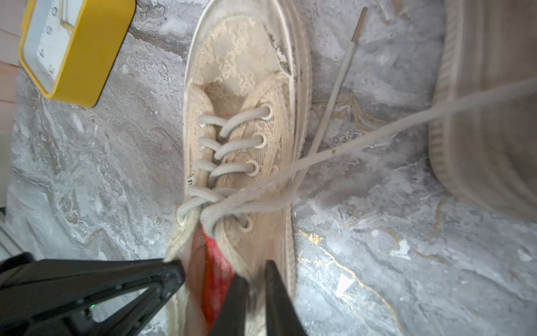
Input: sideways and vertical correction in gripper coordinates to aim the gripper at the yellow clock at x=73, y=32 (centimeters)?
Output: Shift 19 cm left and 12 cm up.
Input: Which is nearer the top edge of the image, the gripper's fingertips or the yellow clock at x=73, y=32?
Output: The yellow clock at x=73, y=32 is nearer the top of the image than the gripper's fingertips.
